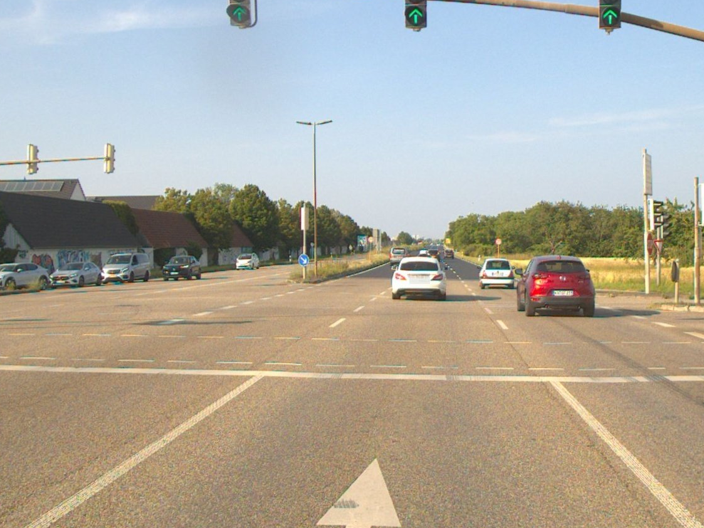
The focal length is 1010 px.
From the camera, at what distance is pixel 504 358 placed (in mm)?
16038

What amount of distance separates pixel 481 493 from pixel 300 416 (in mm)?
3650

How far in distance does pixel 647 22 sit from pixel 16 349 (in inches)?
476

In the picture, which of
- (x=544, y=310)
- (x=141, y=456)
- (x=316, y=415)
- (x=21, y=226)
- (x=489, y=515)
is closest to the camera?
(x=489, y=515)

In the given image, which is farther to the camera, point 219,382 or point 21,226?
point 21,226

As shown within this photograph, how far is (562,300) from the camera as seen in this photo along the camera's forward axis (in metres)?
24.7

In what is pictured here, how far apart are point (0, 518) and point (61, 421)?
3694 millimetres

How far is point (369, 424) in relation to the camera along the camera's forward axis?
378 inches

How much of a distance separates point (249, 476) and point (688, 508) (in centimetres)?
304

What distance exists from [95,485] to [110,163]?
3757 cm

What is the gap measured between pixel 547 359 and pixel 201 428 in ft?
26.1

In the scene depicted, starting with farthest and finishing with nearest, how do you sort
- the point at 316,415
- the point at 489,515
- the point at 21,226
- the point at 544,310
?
the point at 21,226 > the point at 544,310 > the point at 316,415 > the point at 489,515

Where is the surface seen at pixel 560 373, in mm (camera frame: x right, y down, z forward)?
(2906, 1453, 13996)

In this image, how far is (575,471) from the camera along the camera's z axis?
7430mm

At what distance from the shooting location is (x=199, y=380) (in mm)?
12798

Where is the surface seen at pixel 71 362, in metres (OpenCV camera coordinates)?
(-4.01, 1.35, 14.78)

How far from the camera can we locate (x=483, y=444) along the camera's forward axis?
8.62 metres

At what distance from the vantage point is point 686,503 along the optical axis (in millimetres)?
6513

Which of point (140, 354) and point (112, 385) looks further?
point (140, 354)

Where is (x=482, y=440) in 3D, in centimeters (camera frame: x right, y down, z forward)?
(114, 147, 883)

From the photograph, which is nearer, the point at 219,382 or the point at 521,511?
the point at 521,511

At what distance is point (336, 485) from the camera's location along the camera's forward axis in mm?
7072

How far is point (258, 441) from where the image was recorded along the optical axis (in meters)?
8.66
